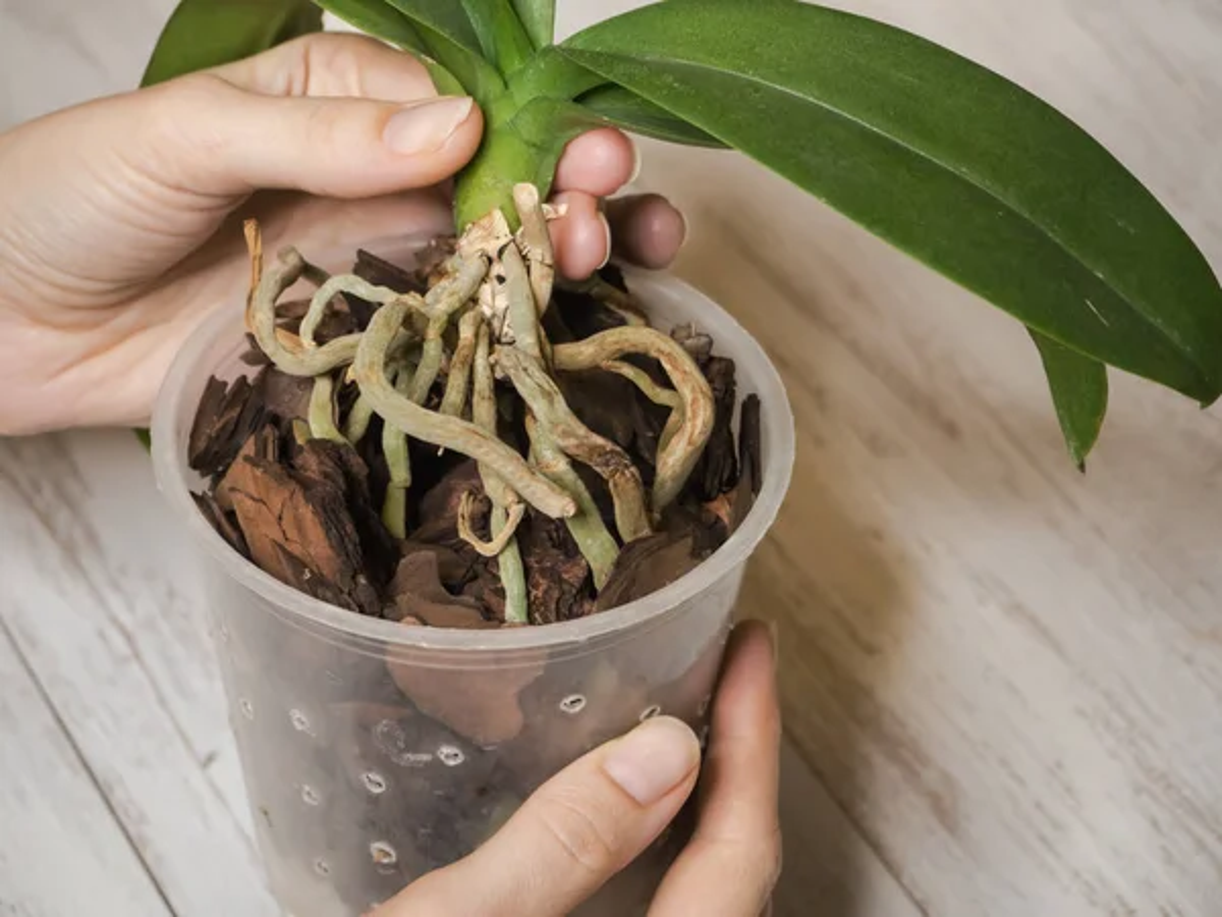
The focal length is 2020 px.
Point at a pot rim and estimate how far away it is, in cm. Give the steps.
Location: (487, 640)
Edges: (188, 518), (787, 481)
Size in pixels = √((787 − 188)² + (518 − 481)²) = 600 px
Physical size ≈ 11.8 cm
Distance from the camera = focal length × physical size / size in pixels = 2020 × 11.8 / 600 = 39.7 cm
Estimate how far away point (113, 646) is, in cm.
53.0
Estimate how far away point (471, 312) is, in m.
0.399
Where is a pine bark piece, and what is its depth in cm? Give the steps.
Location: (298, 528)
Edges: (235, 465), (377, 610)
Size in pixels = √((377 − 235)² + (610 − 465)²) = 203 px
Physical size ≈ 3.9 cm
Distance from the camera = focal length × physical size / size in pixels = 2020 × 3.9 / 203 = 38.8 cm
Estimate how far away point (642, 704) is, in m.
0.416
